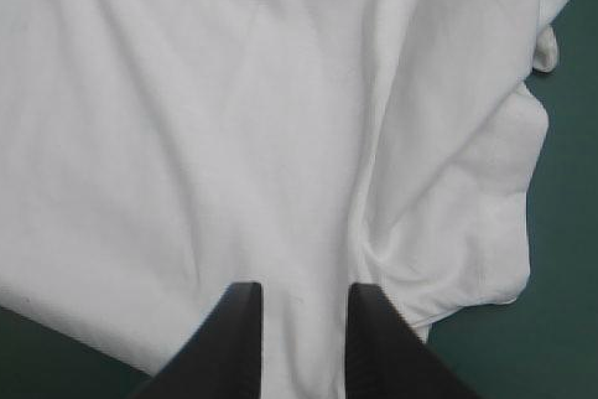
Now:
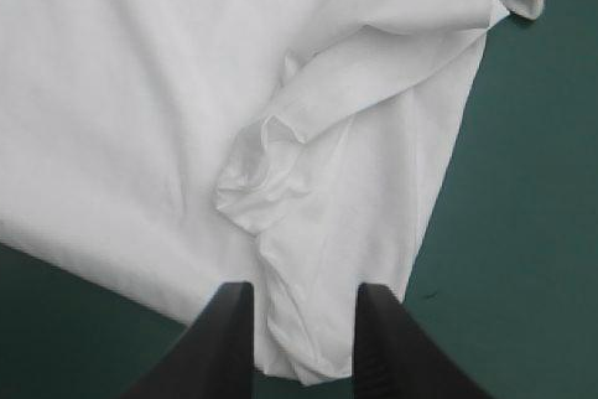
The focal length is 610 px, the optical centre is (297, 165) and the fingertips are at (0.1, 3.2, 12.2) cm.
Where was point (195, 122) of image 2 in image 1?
[210, 191]
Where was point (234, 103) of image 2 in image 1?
[248, 171]
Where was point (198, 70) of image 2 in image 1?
[214, 140]
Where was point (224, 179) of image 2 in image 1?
[236, 247]
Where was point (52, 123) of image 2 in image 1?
[78, 201]
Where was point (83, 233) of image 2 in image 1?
[102, 308]
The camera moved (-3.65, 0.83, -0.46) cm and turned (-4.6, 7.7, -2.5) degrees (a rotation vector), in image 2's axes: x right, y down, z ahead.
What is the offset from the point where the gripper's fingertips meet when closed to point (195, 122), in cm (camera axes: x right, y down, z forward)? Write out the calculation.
In image 1: (210, 191)
Lens distortion: small
Corrected for the turn = (210, 191) rotated by (4.6, -7.7, 2.5) degrees = (124, 136)
Shift in x = 124 - 195 = -71 px
Pixels from centre = 124 - 297 = -173 px
Depth = (focal length * move right - pixels from centre * move ahead) / shift = (610 * (-3.65) - (-173) * (-0.46)) / (-71) = (-2226.5 - 79.58) / (-71) = -2306.08 / (-71) = 32.5 cm
Right of the camera = (x - centre x) * depth / focal length = (195 - 297) * 32.5 / 610 = -5.4 cm
Down from the camera = (y - centre y) * depth / focal length = (122 - 165) * 32.5 / 610 = -2.3 cm
From the fingertips = (right, down, depth) - fingertips = (-5.4, -2.3, 32.5) - (0.1, 3.2, 12.2) = (-5.5, -5.5, 20.3) cm
Between the fingers? no
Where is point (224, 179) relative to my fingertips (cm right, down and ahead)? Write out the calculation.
In image 1: (236, 247)
Lens distortion: small
Corrected for the turn = (236, 247) rotated by (4.6, -7.7, 2.5) degrees = (150, 194)
Shift in x = 150 - 224 = -74 px
Pixels from centre = 150 - 297 = -147 px
Depth = (focal length * move right - pixels from centre * move ahead) / shift = (610 * (-3.65) - (-147) * (-0.46)) / (-74) = (-2226.5 - 67.62) / (-74) = -2294.12 / (-74) = 31.0 cm
Right of the camera = (x - centre x) * depth / focal length = (224 - 297) * 31.0 / 610 = -3.7 cm
Down from the camera = (y - centre y) * depth / focal length = (179 - 165) * 31.0 / 610 = 0.7 cm
From the fingertips = (right, down, depth) - fingertips = (-3.7, 0.7, 31.0) - (0.1, 3.2, 12.2) = (-3.8, -2.5, 18.8) cm
Between the fingers? no
